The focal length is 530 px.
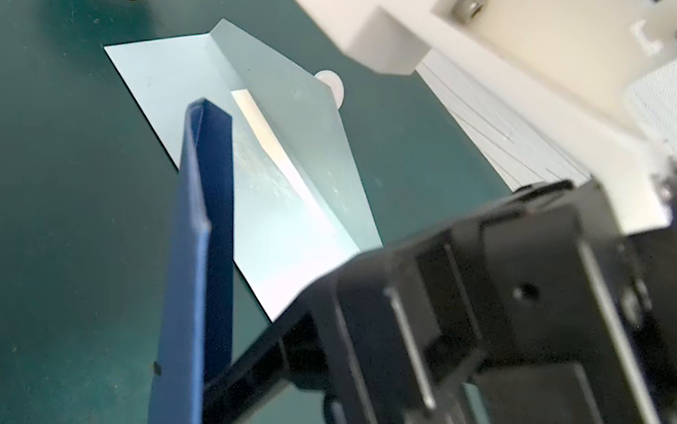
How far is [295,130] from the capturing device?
41.5 centimetres

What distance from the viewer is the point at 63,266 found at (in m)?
0.254

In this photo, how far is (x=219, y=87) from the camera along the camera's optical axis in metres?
0.410

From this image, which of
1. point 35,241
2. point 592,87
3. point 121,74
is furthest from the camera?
point 121,74

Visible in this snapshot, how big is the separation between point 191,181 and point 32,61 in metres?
0.281

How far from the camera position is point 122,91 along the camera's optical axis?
1.121ft

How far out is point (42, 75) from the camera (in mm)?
301

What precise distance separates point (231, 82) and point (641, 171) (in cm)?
35.2

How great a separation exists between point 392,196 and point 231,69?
17.2cm

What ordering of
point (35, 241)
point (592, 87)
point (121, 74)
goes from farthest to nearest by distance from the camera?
point (121, 74)
point (35, 241)
point (592, 87)

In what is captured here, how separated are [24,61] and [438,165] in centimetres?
40.1

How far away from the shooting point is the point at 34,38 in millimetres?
311

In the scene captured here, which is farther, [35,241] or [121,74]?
[121,74]

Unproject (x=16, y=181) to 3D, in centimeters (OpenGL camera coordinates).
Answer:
(-17.4, 1.5, -25.6)

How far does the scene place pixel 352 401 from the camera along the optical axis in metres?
0.092

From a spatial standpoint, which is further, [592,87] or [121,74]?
[121,74]

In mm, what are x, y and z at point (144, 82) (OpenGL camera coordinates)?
(-139, 87, -358)

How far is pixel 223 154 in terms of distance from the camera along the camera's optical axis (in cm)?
12.5

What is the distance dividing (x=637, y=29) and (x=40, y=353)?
241 millimetres

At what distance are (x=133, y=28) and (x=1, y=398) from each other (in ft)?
0.898

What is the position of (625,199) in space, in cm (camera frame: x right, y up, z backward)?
(4.8, 0.3, -11.2)

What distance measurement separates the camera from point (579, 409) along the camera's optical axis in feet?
0.302
